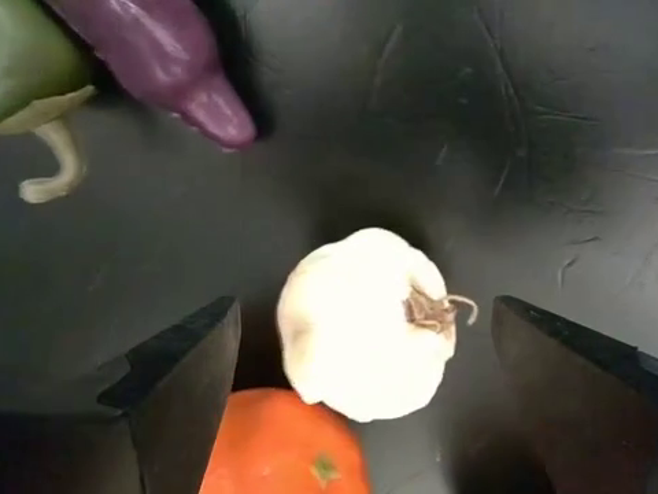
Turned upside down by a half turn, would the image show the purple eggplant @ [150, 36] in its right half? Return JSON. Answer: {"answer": "yes"}
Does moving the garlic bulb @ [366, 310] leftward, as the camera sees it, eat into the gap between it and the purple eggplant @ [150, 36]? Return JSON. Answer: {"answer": "yes"}
